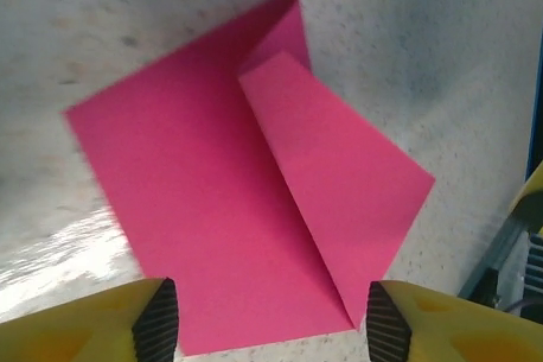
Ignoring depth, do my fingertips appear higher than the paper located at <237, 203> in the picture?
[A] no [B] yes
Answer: A
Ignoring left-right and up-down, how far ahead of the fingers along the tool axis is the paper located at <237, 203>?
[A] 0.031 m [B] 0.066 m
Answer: B
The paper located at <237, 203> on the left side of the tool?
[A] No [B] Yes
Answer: B
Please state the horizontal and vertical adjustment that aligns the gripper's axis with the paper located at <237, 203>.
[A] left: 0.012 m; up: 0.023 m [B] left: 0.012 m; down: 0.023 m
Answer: B
